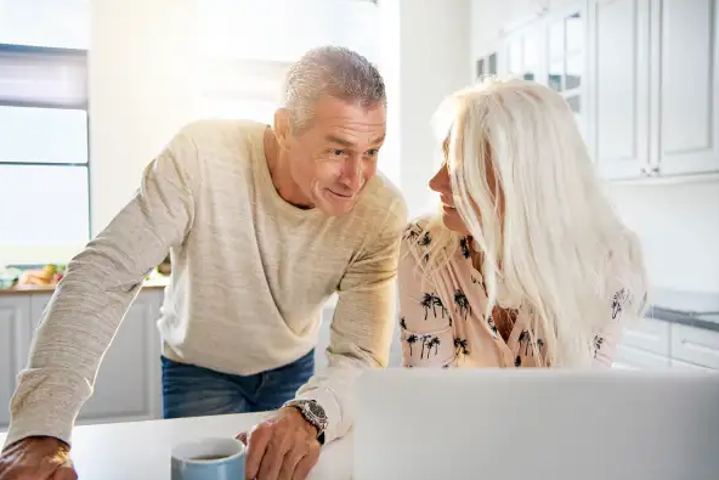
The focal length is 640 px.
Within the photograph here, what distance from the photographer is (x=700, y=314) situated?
2369mm

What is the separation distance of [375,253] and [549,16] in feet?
8.51

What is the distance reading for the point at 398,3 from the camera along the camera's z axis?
4154 mm

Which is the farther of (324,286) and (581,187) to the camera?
(324,286)

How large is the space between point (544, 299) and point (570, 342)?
9cm

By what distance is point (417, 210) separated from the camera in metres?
4.31

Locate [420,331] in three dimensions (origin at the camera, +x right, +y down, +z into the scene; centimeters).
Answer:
(11, 16, 116)

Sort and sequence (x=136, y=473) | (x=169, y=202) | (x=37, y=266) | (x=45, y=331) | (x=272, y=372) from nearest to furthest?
(x=136, y=473), (x=45, y=331), (x=169, y=202), (x=272, y=372), (x=37, y=266)

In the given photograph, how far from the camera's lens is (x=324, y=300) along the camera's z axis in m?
1.40

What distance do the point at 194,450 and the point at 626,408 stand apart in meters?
0.42

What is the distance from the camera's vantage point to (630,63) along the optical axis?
2.77 m

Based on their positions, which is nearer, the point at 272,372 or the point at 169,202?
the point at 169,202

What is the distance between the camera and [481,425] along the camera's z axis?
476mm

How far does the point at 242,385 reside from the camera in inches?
58.8

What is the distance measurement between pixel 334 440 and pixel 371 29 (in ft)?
13.1

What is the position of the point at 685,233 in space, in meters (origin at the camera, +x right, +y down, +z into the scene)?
(1.52, -0.03, 3.00)

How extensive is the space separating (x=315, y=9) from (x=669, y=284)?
282 cm

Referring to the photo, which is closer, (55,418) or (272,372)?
(55,418)

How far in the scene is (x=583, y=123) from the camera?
10.2ft

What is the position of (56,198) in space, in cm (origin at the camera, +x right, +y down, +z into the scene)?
(-189, -26, 400)

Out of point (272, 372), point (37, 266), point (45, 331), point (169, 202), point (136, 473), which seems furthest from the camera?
point (37, 266)

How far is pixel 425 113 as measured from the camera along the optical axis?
4271 millimetres

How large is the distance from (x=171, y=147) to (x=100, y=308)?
385 millimetres
